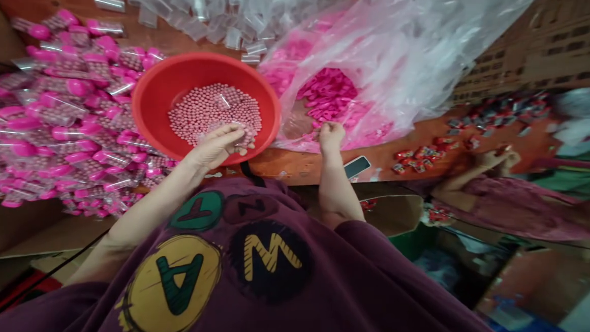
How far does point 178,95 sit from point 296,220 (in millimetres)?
468

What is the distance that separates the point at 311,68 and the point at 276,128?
7.19 inches

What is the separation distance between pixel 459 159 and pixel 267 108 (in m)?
1.09

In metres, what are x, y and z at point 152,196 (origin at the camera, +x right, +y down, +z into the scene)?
(-0.238, 0.071, 0.230)

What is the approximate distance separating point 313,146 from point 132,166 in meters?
0.57

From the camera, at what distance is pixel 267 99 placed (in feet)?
1.30

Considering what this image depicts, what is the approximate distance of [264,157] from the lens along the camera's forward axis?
1.780ft

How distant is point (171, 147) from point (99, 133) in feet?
0.51

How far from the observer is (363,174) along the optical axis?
0.76 meters

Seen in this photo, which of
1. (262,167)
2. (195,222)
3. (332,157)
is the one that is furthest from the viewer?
(262,167)

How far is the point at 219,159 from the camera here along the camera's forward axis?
0.29 meters

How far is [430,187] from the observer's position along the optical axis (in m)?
1.07

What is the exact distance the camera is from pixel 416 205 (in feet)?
3.48

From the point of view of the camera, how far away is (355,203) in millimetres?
389

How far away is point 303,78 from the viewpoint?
12.93 inches

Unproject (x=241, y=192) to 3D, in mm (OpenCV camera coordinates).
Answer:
(-104, 68, 301)

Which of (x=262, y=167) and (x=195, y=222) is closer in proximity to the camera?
(x=195, y=222)

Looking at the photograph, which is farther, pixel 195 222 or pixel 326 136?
pixel 326 136

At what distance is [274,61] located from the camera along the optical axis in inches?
15.80

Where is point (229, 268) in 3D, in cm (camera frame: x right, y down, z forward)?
(-5.9, 12.3, 14.3)

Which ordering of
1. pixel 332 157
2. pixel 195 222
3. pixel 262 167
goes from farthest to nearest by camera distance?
1. pixel 262 167
2. pixel 332 157
3. pixel 195 222

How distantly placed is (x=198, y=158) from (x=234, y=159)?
0.15 metres

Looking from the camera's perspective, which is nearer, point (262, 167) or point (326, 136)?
point (326, 136)
